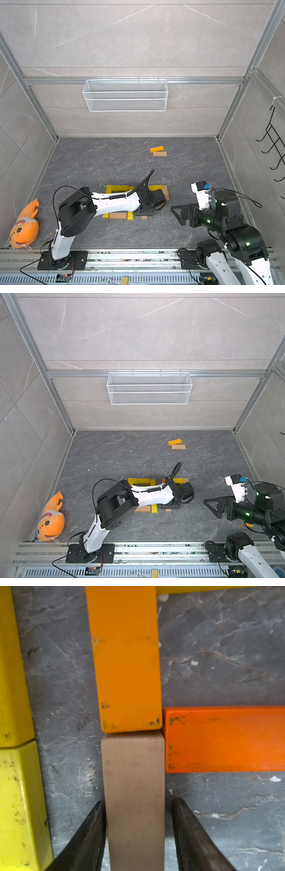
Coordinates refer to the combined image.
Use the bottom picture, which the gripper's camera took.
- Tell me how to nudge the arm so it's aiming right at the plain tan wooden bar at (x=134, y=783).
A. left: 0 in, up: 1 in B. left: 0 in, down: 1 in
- A.
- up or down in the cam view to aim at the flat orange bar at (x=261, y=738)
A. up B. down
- A.
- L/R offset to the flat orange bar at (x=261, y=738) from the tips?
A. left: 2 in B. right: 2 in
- B.
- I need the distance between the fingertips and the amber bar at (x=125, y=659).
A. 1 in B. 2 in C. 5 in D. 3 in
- D.
